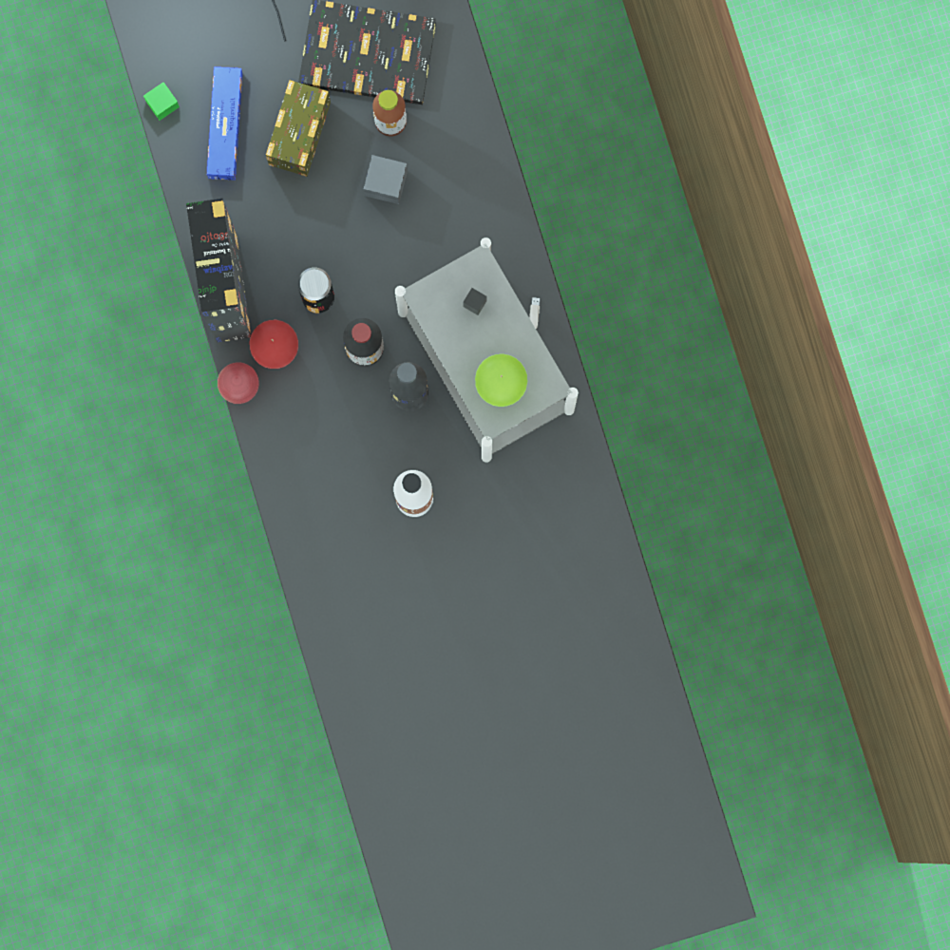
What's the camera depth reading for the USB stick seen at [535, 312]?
534 centimeters

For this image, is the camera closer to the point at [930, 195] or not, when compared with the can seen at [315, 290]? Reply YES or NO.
NO

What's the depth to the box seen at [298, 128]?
531 centimeters

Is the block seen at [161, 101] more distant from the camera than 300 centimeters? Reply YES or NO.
YES

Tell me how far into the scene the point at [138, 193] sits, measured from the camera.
601 centimeters

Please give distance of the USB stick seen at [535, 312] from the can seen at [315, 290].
37 centimeters

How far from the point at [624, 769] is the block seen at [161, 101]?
132 centimeters

